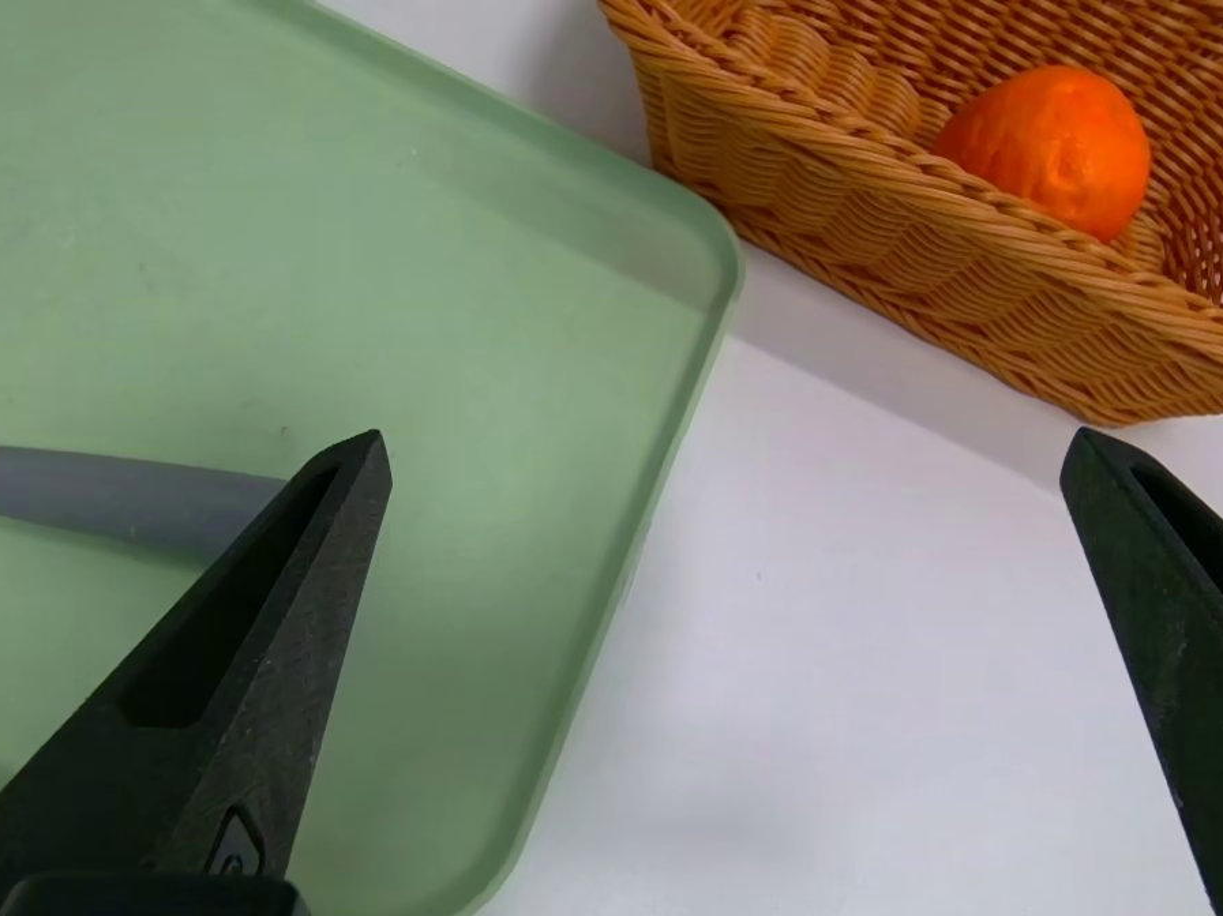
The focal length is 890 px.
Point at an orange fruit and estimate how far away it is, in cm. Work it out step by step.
Location: (1049, 138)
Edge pixels: (980, 95), (1147, 185)
Size in the image = √((1147 − 980)² + (185 − 95)²) = 190 px
Actual size ≈ 6.5 cm
Depth = focal length × actual size ÷ size in the image = 890 × 6.5 ÷ 190 = 30.4 cm
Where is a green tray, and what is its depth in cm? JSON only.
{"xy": [212, 243], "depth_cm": 27.9}
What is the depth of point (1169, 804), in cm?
29.3
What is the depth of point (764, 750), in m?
0.26
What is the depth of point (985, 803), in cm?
27.5
